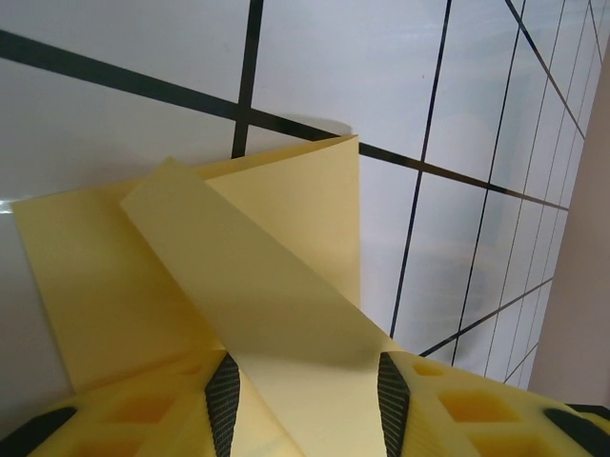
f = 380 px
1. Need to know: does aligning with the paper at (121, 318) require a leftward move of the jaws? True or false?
True.
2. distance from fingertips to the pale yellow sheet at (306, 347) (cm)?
0.5 cm.
